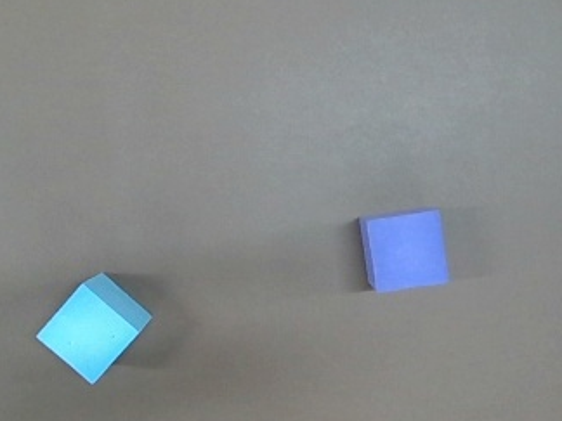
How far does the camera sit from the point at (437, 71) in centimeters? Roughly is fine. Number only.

59

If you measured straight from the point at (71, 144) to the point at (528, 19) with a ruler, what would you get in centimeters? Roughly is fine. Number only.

41

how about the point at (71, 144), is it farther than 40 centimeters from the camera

yes

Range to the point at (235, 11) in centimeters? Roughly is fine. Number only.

59

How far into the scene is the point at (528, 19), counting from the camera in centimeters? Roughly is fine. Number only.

58

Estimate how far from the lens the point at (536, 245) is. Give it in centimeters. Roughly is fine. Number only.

59

